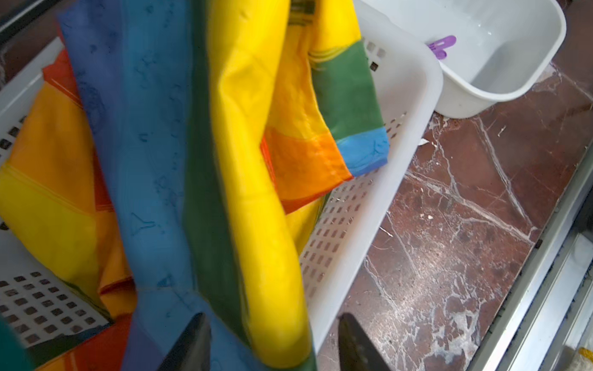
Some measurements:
[INFO] d_depth(the surface at (586,46), the white basket near (401,80)): 14.5 cm
[INFO] the surface at (181,313) distance from lens: 14.3 cm
[INFO] camera-to-surface at (461,290) distance: 29.8 cm
[INFO] the surface at (501,206) distance from lens: 32.5 cm
[INFO] estimated depth of the surface at (367,269): 29.2 cm
[INFO] direct distance the surface at (539,3)–the white basket near (401,80): 21.9 cm
[INFO] the surface at (147,116)/the surface at (539,3) closer to camera: the surface at (147,116)
